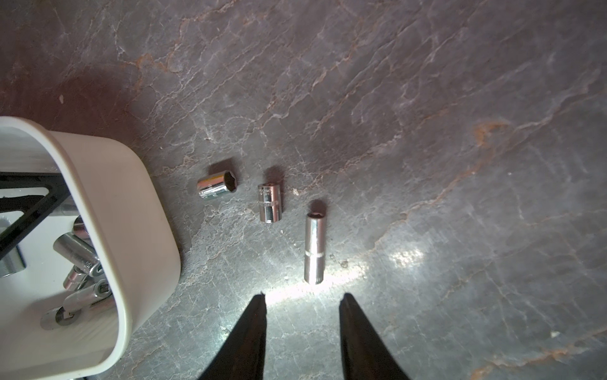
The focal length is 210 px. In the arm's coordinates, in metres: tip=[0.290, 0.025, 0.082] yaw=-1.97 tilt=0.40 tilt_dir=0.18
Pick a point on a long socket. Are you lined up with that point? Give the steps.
Long socket: at (314, 248)
Where the gripper would land: (319, 250)
Gap right in the image ≈ -0.004 m
Gap up in the image ≈ 0.002 m
Image right, in the arm's axes = (cos(yaw), sin(yaw)) = (cos(-1.97), sin(-1.97)) = (-0.389, -0.921)
Image up, in the arm's axes = (-sin(yaw), cos(yaw)) = (0.921, -0.389)
Move = gap right · image right + gap up · image up = -0.004 · (-0.389, -0.921) + 0.002 · (0.921, -0.389) = (0.003, 0.003) m
Goal = tip + move = (0.290, 0.025) + (0.003, 0.003) = (0.293, 0.028) m
Length of the move = √(0.003² + 0.003²) = 0.004 m
Lined up (within 0.02 m)? 0.004 < 0.02, so yes
